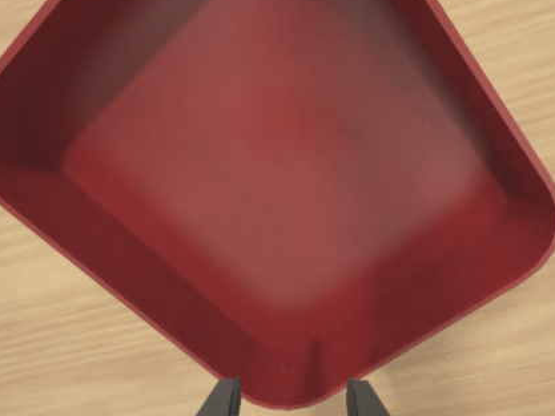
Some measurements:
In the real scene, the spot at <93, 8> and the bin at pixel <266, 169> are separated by 4.7 inches, point to point.
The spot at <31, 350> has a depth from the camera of 13.1 inches.
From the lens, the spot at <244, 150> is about 10.1 inches away.
